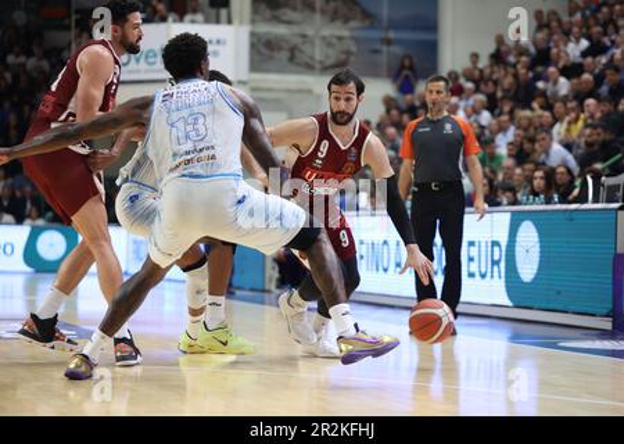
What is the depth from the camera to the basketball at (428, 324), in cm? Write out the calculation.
Edges: (408, 321), (454, 321)
Physical size across the view ~ 27.7 cm
Size in pixels = 454 - 408 = 46 px
Focal length ~ 1050 px
Distance = focal length * physical size / size in pixels = 1050 * 27.7 / 46 = 632.3 cm
